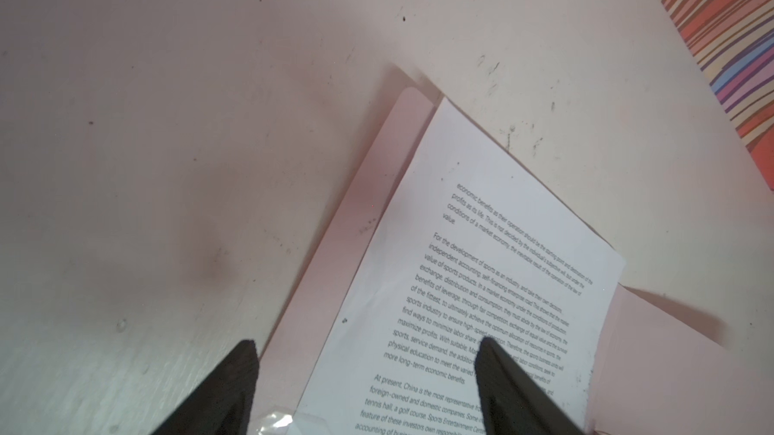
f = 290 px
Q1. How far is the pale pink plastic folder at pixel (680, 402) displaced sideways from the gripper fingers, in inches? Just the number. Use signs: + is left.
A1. -12.4

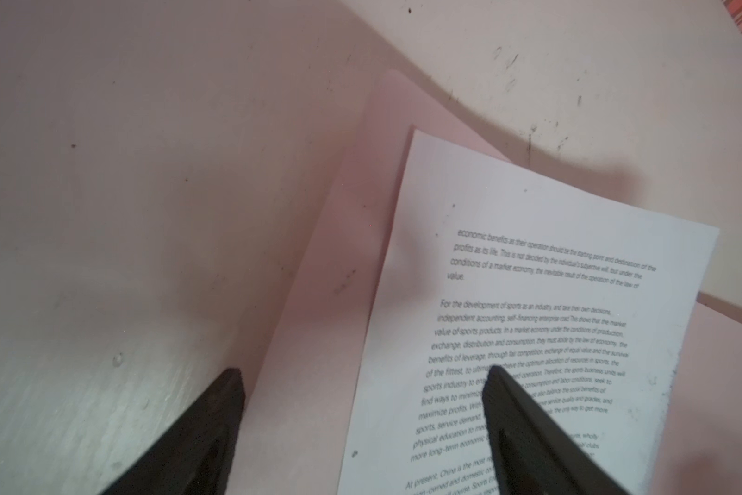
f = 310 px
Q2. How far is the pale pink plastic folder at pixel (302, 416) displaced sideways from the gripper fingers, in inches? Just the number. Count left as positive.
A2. 0.9

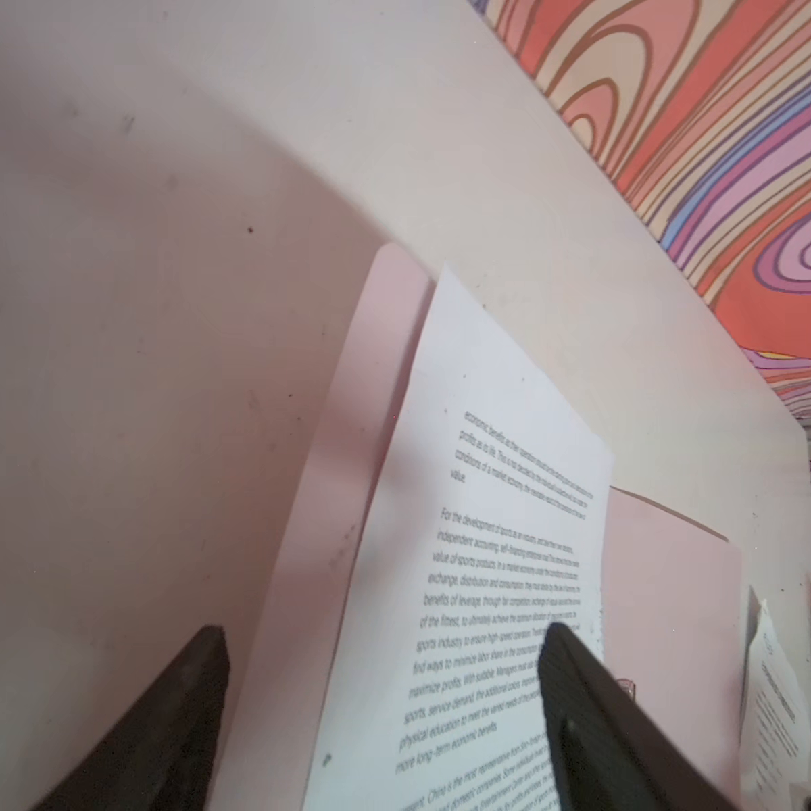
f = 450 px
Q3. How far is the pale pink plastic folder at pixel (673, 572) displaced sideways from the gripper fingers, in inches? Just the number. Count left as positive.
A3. -8.7

